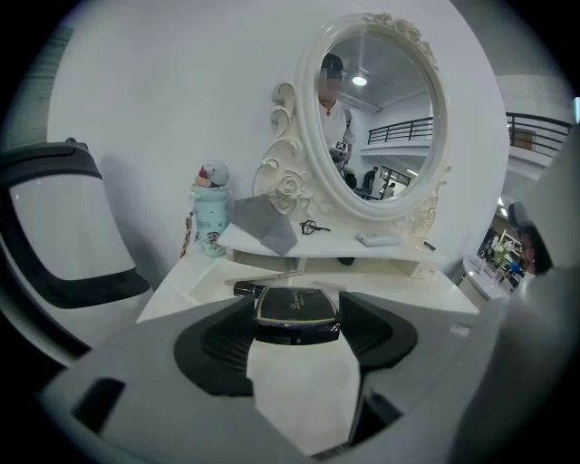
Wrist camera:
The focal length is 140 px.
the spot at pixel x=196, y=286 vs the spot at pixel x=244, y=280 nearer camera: spot at pixel x=196, y=286
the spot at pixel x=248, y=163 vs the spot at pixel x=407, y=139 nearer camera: spot at pixel x=248, y=163
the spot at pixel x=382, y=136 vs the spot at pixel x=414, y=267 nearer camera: spot at pixel x=414, y=267
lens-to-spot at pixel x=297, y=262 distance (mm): 313
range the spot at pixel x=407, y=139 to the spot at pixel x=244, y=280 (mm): 5955
